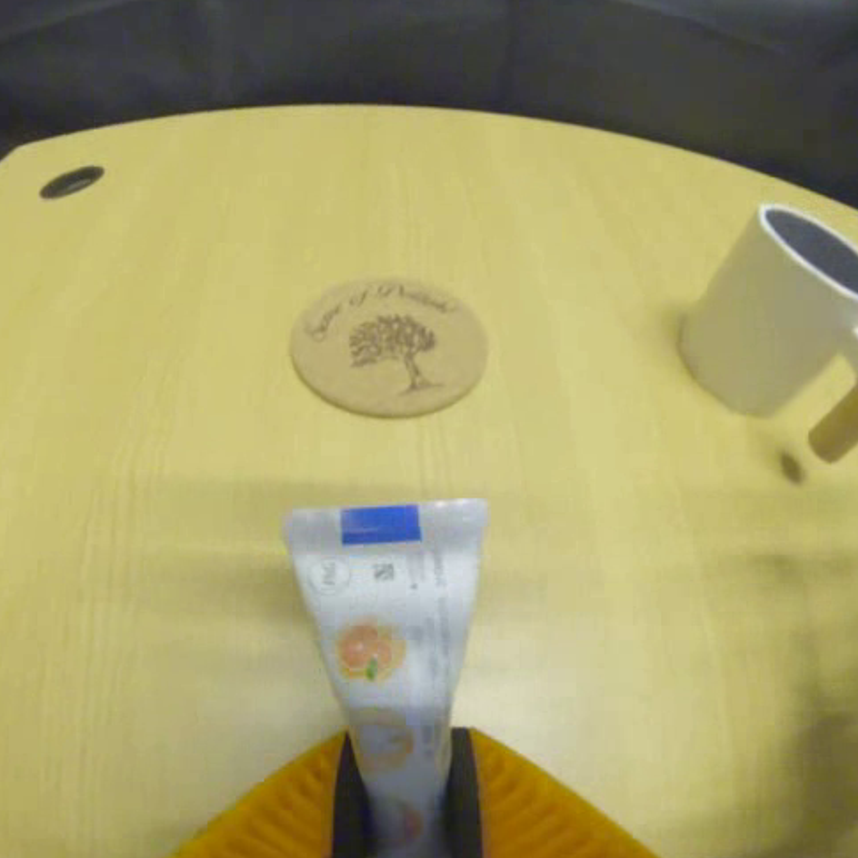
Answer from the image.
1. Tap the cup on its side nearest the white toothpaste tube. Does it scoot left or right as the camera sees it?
right
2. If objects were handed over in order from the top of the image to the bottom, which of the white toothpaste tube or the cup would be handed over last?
the white toothpaste tube
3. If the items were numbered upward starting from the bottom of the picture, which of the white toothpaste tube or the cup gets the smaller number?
the white toothpaste tube
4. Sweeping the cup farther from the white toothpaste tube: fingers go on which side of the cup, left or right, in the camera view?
left
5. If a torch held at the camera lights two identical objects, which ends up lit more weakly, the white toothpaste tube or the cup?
the cup
